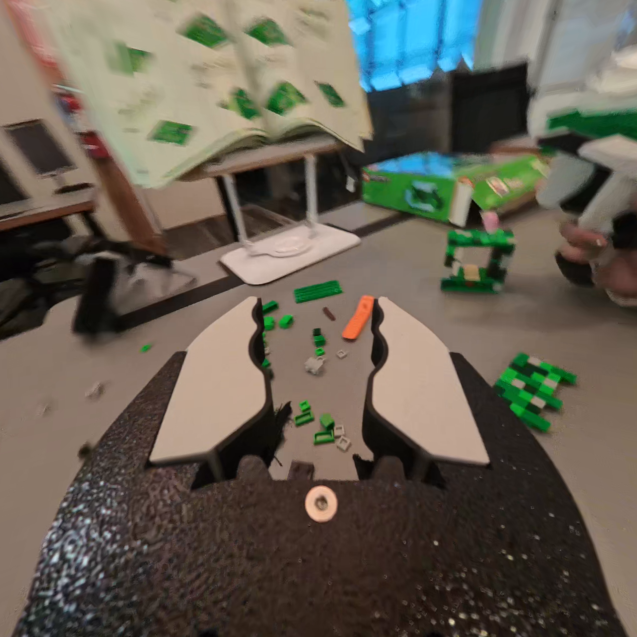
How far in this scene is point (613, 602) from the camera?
0.406 ft

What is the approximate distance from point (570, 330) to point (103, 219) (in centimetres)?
387.1

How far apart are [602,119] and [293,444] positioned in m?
0.77

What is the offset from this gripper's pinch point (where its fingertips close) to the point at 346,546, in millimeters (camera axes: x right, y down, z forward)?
(4, 47, -100)

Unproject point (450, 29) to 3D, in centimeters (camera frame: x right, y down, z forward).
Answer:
(168.4, -369.6, 341.3)

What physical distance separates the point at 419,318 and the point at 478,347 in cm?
6.5

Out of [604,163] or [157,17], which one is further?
[157,17]

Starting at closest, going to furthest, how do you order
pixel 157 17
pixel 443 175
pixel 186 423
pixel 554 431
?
pixel 186 423
pixel 554 431
pixel 157 17
pixel 443 175

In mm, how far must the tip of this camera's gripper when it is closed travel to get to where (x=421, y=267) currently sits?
292

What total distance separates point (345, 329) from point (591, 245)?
247 millimetres

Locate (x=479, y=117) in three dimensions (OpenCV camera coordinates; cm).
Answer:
(83.0, -103.7, 138.0)

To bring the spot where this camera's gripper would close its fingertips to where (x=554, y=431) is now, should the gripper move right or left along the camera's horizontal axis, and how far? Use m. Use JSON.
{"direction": "right", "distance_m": 0.164}

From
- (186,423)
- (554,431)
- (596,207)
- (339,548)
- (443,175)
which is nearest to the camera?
(339,548)

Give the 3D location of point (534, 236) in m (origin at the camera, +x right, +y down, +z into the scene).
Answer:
(0.337, -0.128, 0.417)

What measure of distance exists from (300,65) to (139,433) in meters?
0.46

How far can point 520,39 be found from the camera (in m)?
2.97

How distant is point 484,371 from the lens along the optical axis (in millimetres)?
233

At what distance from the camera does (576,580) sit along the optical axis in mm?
44

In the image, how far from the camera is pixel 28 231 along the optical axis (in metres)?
1.18

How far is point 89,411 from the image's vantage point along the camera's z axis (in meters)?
0.26

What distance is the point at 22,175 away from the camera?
228.8 centimetres

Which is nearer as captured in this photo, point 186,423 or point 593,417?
point 186,423

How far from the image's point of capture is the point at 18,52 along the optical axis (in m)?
2.22

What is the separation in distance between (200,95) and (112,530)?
39.1cm

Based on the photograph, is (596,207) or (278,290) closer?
(596,207)

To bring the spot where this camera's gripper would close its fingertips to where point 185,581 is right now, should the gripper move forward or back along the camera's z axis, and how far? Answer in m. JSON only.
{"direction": "back", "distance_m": 0.103}

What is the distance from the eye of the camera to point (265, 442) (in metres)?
0.08
